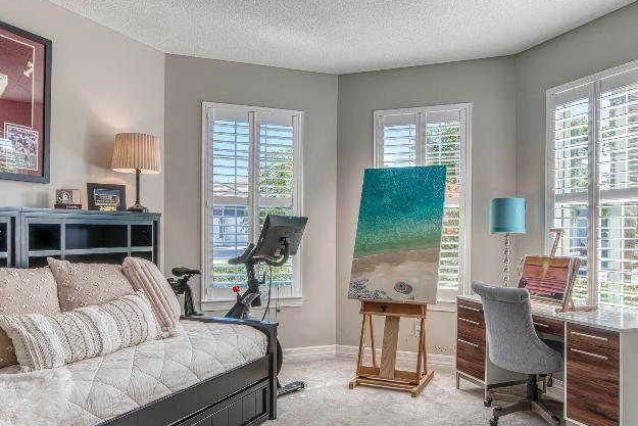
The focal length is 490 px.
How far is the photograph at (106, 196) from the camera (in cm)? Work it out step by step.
Endpoints: (87, 196), (125, 196)
Real span ≈ 27.6 cm
Span in pixels = 125 - 87 = 38 px
Depth = focal length · real span / span in pixels = 490 · 27.6 / 38 = 355.9 cm
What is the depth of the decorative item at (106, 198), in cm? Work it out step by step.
Endpoints: (86, 197), (125, 197)
Real span ≈ 27.8 cm
Span in pixels = 125 - 86 = 39 px
Depth = focal length · real span / span in pixels = 490 · 27.8 / 39 = 349.3 cm
